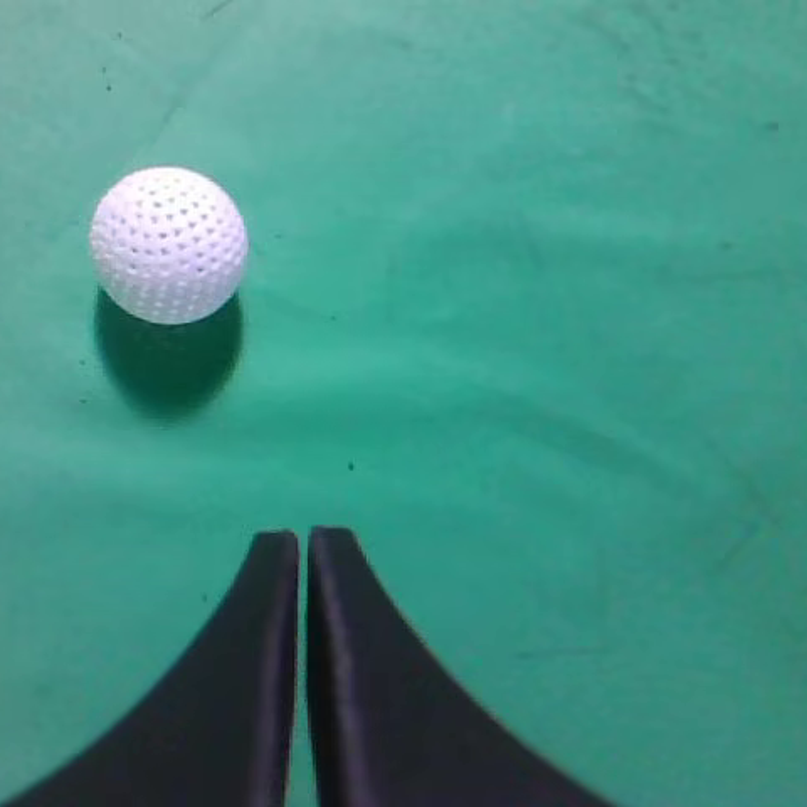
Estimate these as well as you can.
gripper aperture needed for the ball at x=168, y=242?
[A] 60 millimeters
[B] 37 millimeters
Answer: [B]
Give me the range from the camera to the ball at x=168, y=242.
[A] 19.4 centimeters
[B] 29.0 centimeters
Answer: [A]
